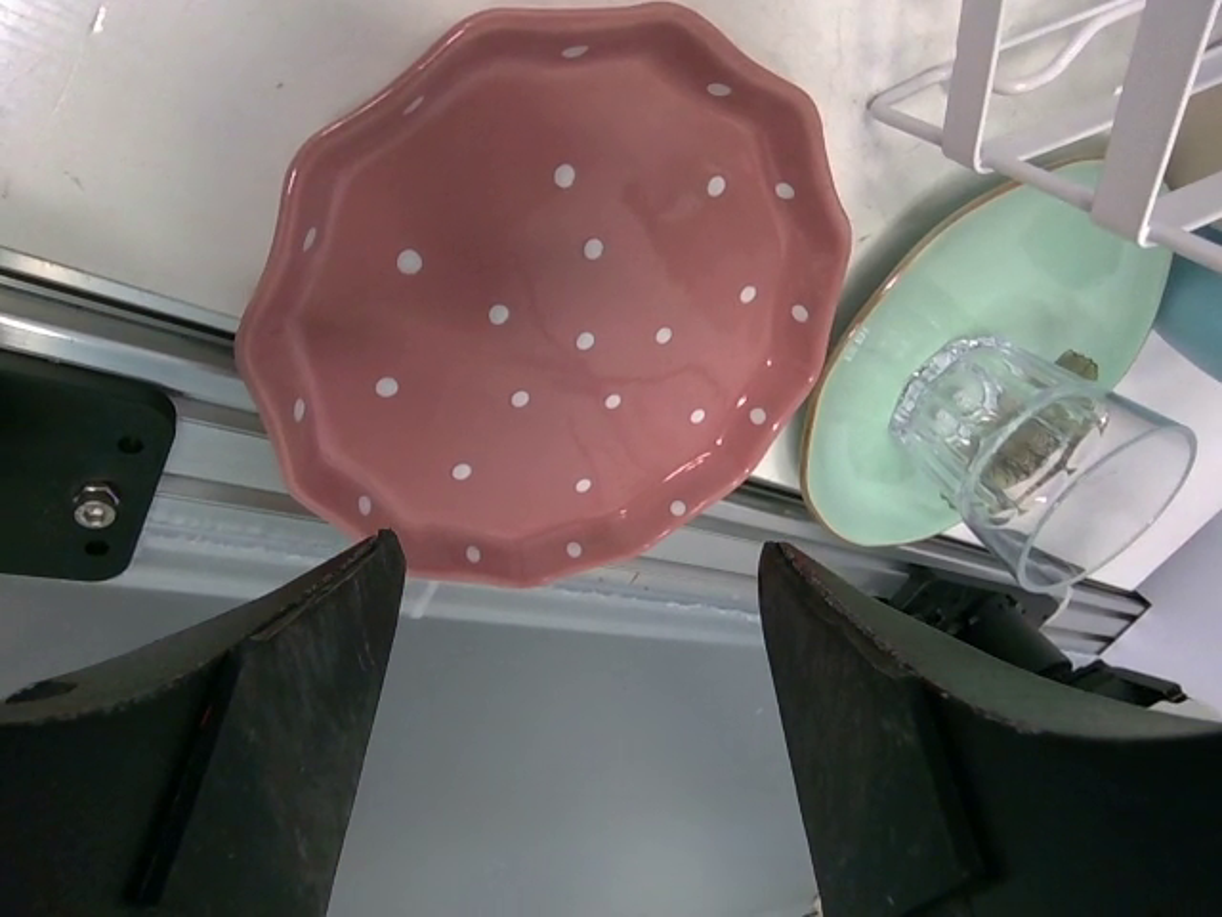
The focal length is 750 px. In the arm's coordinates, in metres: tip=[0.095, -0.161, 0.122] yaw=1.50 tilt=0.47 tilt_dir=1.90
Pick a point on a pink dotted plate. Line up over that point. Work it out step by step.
Pink dotted plate: at (537, 323)
Where the gripper would land: (441, 310)
Offset right in the image ~ 0.030 m
Offset up in the image ~ -0.011 m
Image right, in the arm's axes = (cos(yaw), sin(yaw)) = (cos(1.50), sin(1.50)) = (0.071, 0.997)
Image up, in the arm's axes = (-sin(yaw), cos(yaw)) = (-0.997, 0.071)
Move = offset right * image right + offset up * image up = 0.030 * (0.071, 0.997) + (-0.011) * (-0.997, 0.071) = (0.013, 0.029) m
Target = tip + move = (0.095, -0.161) + (0.013, 0.029) = (0.108, -0.132) m
Length of the move = sqrt(0.013**2 + 0.029**2) = 0.032 m
Lined up to begin with (within 0.02 m)? 0.032 >= 0.02, so no
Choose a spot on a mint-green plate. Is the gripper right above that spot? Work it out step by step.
Mint-green plate: at (1020, 268)
Where the gripper would land: (441, 310)
Offset right in the image ~ 0.246 m
Offset up in the image ~ -0.030 m (measured parallel to the ground, though from here the point appears above the landing spot)
Image right, in the arm's axes = (cos(yaw), sin(yaw)) = (cos(1.50), sin(1.50)) = (0.071, 0.997)
Image up, in the arm's axes = (-sin(yaw), cos(yaw)) = (-0.997, 0.071)
Move = offset right * image right + offset up * image up = 0.246 * (0.071, 0.997) + (-0.030) * (-0.997, 0.071) = (0.047, 0.243) m
Target = tip + move = (0.095, -0.161) + (0.047, 0.243) = (0.142, 0.082) m
Length of the move = sqrt(0.047**2 + 0.243**2) = 0.248 m
Lined up (within 0.02 m)? 0.248 >= 0.02, so no
